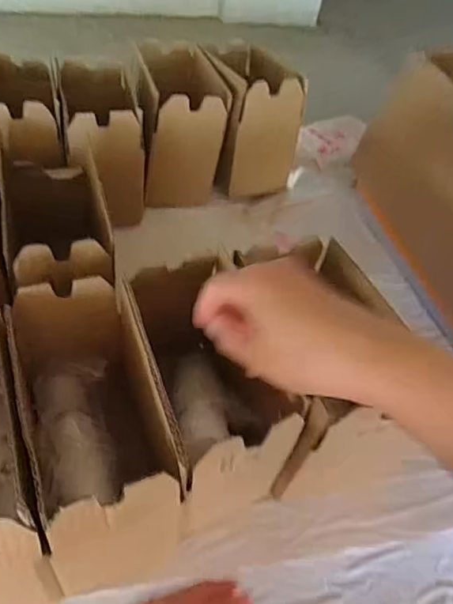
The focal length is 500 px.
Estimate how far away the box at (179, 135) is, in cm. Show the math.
Opposite edges: (183, 43), (189, 206)
Actual span ≈ 25.0 cm
Apparent span = √((189 − 183)² + (206 − 43)²) = 163 px
Distance from the camera = focal length × actual span / apparent span = 500 × 25.0 / 163 = 76.7 cm
